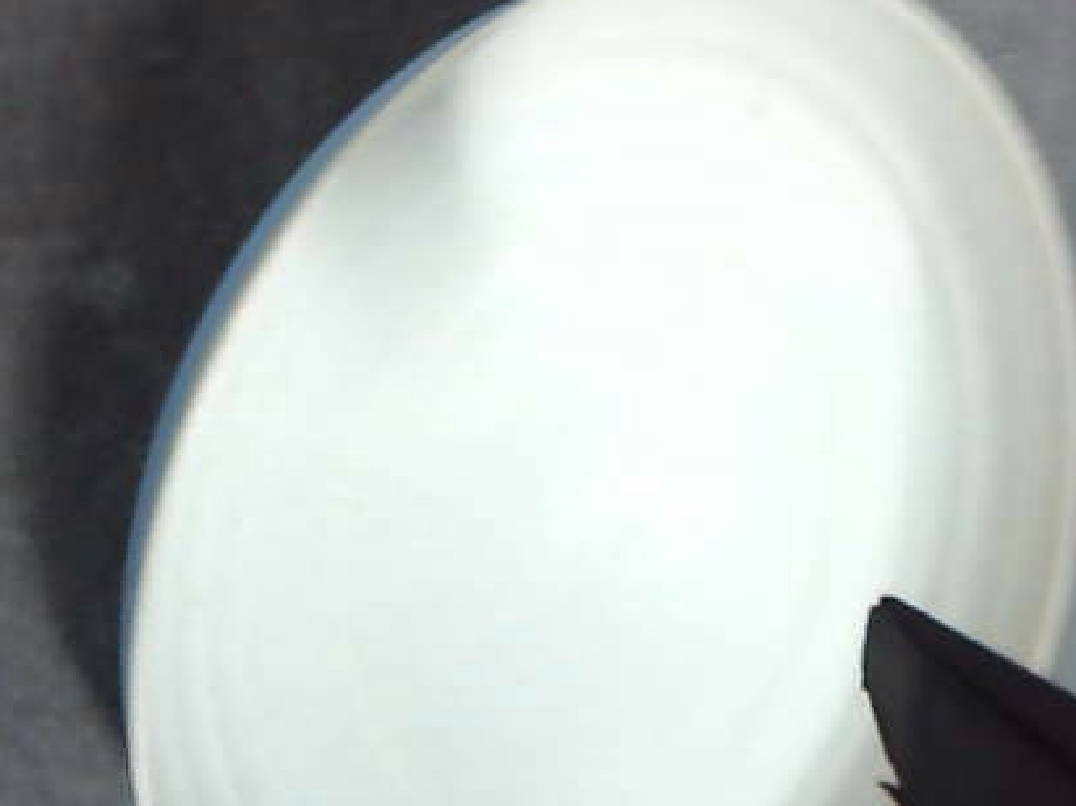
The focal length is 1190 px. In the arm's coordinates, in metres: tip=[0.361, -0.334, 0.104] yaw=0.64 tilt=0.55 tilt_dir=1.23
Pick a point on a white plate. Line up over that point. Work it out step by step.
White plate: pixel (647, 344)
Where the gripper would land: (242, 521)
Offset right in the image: about 0.079 m
Offset up in the image: about 0.024 m
Image right, in the arm's axes = (cos(yaw), sin(yaw)) = (cos(0.64), sin(0.64)) = (0.802, 0.597)
Image up, in the arm's axes = (-sin(yaw), cos(yaw)) = (-0.597, 0.802)
Move = offset right * image right + offset up * image up = 0.079 * (0.802, 0.597) + 0.024 * (-0.597, 0.802) = (0.049, 0.066) m
Target = tip + move = (0.361, -0.334) + (0.049, 0.066) = (0.410, -0.268) m
Distance to move = sqrt(0.049^2 + 0.066^2) = 0.082 m
Lined up already (within 0.02 m)? 0.082 >= 0.02, so no
